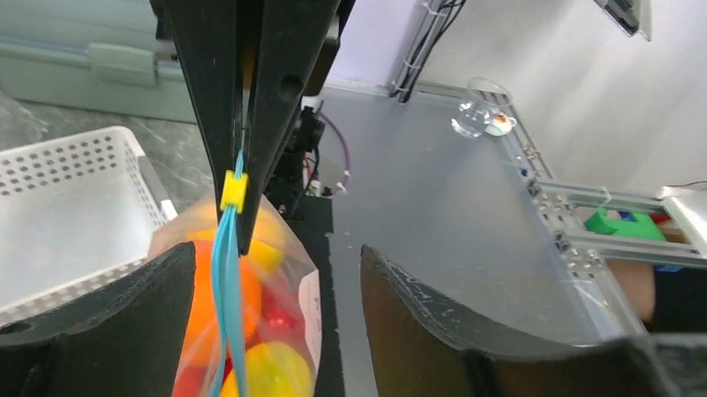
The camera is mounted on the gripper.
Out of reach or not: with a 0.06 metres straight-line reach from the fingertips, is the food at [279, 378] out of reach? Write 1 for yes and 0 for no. 1
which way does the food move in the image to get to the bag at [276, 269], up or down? up
